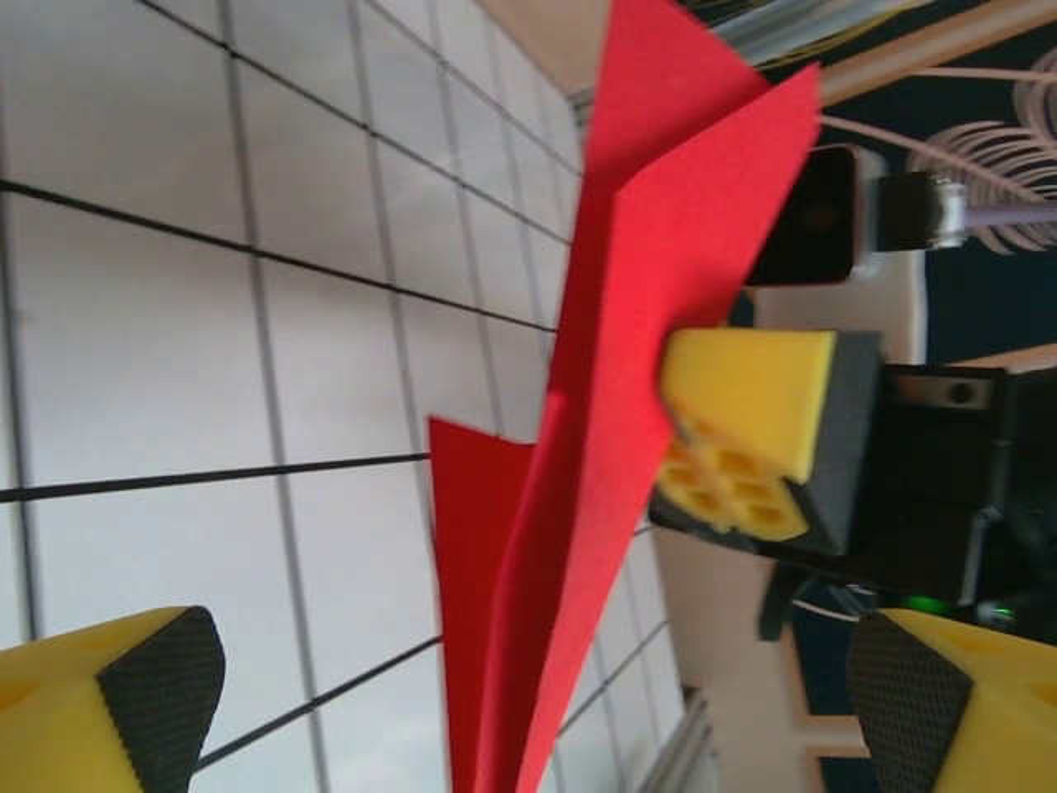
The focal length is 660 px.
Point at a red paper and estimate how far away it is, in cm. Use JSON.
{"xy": [696, 149], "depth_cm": 14.0}
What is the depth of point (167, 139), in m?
0.267
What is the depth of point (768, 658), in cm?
73.8
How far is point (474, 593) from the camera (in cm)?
12.8
